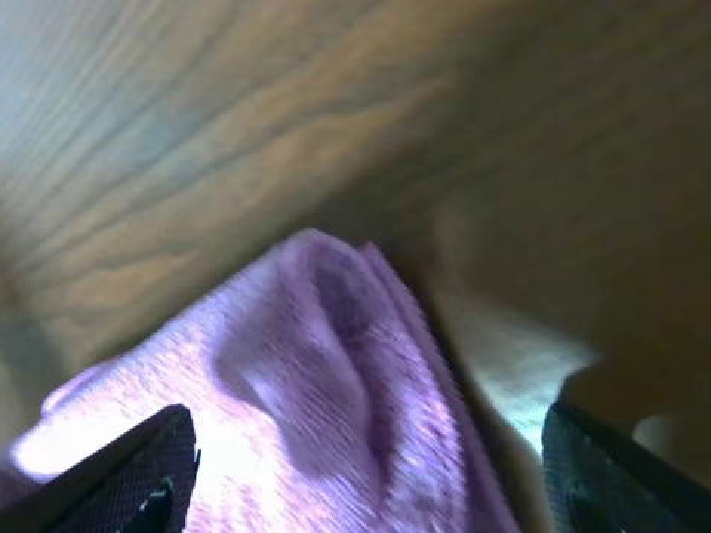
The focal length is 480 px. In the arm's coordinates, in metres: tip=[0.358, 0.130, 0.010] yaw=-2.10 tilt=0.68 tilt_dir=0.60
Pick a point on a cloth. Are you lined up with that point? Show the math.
Cloth: pixel (298, 361)
Where the gripper would land if lowered vertically: (411, 407)
Offset right in the picture ≈ -0.030 m
Offset up in the picture ≈ 0.006 m
Picture right, in the arm's axes = (cos(yaw), sin(yaw)) = (cos(-2.10), sin(-2.10)) = (-0.505, -0.863)
Picture up, in the arm's axes = (-sin(yaw), cos(yaw)) = (0.863, -0.505)
Move = offset right * picture right + offset up * picture up = -0.030 * (-0.505, -0.863) + 0.006 * (0.863, -0.505) = (0.020, 0.023) m
Goal = tip + move = (0.358, 0.130) + (0.020, 0.023) = (0.378, 0.153) m
Distance to move = sqrt(0.020^2 + 0.023^2) = 0.030 m
Lined up (within 0.02 m)? 0.030 >= 0.02, so no
